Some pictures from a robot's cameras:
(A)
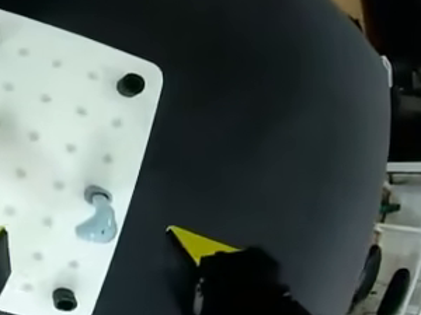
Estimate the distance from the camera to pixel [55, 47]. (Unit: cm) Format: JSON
{"value_cm": 13.1}
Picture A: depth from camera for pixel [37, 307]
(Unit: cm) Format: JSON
{"value_cm": 12.9}
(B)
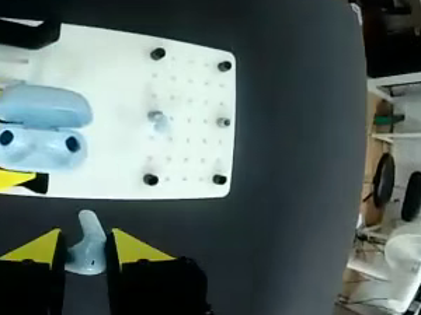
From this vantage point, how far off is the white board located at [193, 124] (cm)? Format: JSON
{"value_cm": 30.3}
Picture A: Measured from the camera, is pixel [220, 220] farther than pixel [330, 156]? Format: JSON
{"value": false}
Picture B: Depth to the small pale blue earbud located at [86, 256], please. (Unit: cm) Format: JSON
{"value_cm": 9.2}
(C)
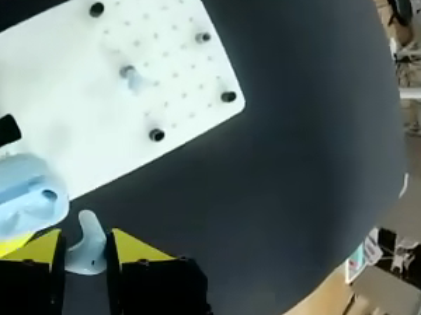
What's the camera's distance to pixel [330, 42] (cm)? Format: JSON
{"value_cm": 36.2}
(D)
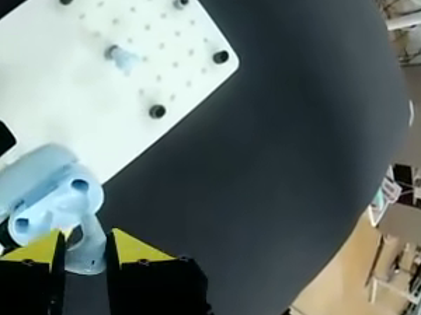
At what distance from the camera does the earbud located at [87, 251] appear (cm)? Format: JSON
{"value_cm": 9.7}
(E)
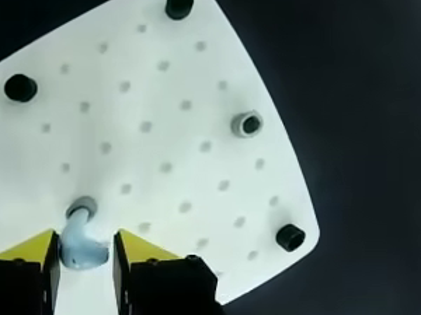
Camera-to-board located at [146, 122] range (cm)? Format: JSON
{"value_cm": 12.7}
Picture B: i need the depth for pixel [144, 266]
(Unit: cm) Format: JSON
{"value_cm": 8.4}
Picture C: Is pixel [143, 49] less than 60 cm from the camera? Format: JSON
{"value": true}
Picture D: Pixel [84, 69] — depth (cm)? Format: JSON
{"value_cm": 20.9}
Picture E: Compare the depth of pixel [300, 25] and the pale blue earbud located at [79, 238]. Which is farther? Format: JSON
{"value": "pixel [300, 25]"}
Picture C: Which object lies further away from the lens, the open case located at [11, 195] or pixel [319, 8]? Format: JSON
{"value": "pixel [319, 8]"}
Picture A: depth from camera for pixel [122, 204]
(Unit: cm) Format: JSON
{"value_cm": 15.5}
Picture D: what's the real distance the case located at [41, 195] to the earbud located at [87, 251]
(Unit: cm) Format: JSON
{"value_cm": 4.0}
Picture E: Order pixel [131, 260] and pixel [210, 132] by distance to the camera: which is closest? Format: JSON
{"value": "pixel [131, 260]"}
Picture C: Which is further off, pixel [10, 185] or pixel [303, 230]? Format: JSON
{"value": "pixel [303, 230]"}
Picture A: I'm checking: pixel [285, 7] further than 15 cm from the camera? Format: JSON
{"value": true}
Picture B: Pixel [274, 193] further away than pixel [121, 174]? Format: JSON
{"value": true}
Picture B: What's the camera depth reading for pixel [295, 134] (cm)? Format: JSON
{"value_cm": 40.2}
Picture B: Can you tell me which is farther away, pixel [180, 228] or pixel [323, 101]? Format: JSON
{"value": "pixel [323, 101]"}
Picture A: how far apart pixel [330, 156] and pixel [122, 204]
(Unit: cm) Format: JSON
{"value_cm": 21.2}
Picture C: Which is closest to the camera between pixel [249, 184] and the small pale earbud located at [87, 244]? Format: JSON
{"value": "small pale earbud located at [87, 244]"}
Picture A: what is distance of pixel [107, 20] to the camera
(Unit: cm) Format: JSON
{"value_cm": 15.1}
